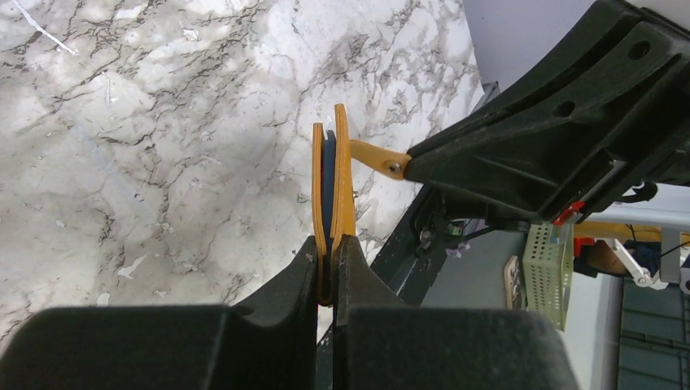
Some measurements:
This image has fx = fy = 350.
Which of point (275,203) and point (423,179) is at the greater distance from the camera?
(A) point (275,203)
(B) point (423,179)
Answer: A
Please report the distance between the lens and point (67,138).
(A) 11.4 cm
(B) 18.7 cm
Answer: B
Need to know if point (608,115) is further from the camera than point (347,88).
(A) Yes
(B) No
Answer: B
